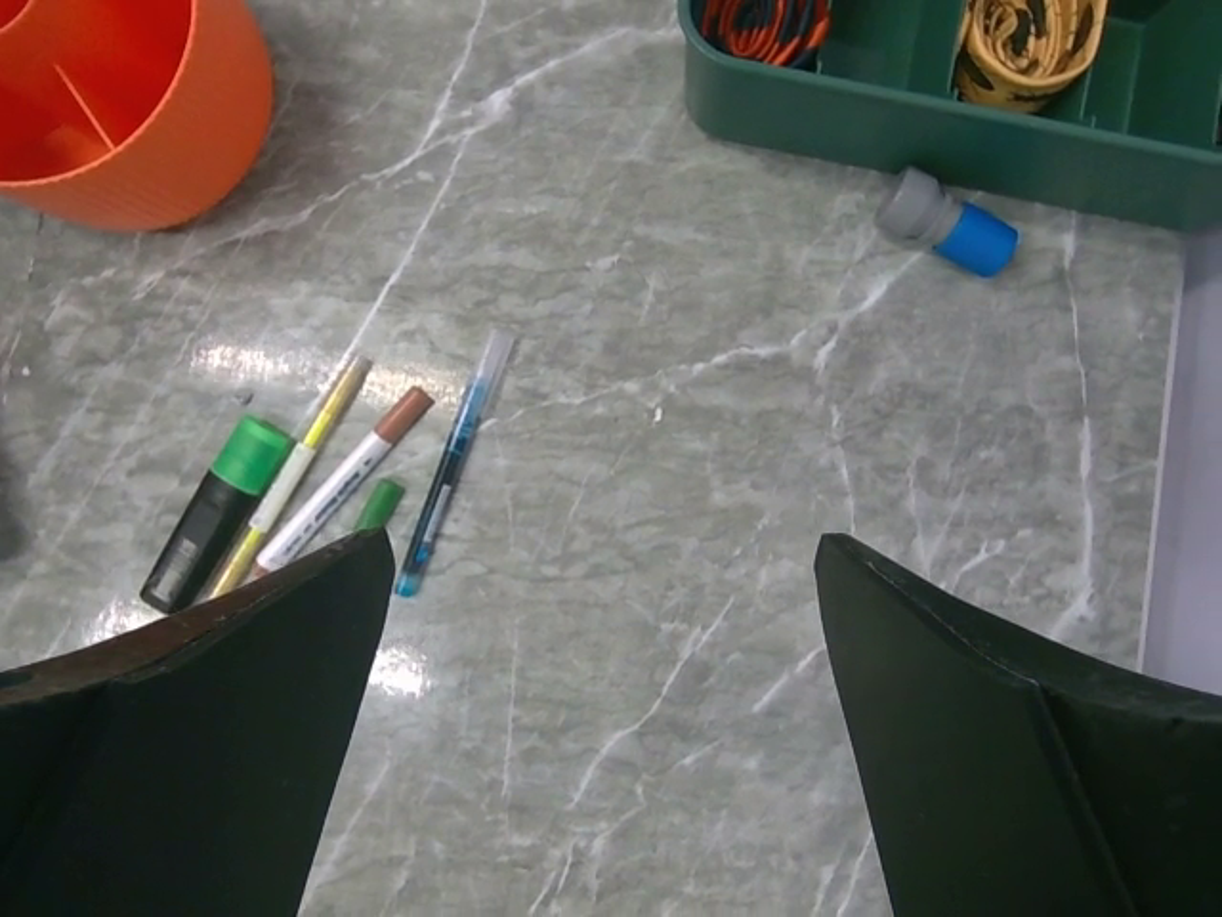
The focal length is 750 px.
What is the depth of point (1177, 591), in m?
0.371
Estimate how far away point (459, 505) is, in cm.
38.2
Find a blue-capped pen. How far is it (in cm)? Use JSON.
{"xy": [485, 377], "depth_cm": 37.9}
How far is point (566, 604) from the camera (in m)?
0.379
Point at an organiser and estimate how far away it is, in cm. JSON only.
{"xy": [1121, 144], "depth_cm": 30.8}
